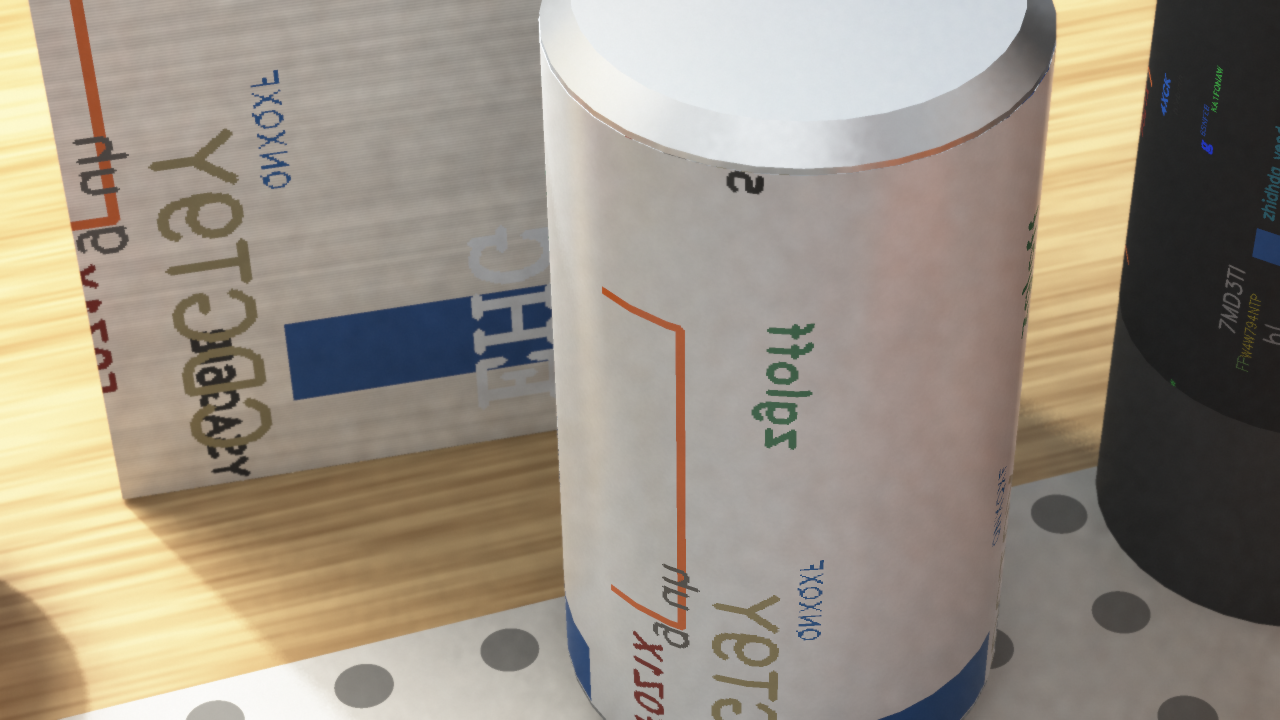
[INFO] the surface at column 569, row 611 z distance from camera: 42 cm.
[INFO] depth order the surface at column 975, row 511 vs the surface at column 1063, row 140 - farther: The surface at column 1063, row 140.
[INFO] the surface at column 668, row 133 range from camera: 34 cm.
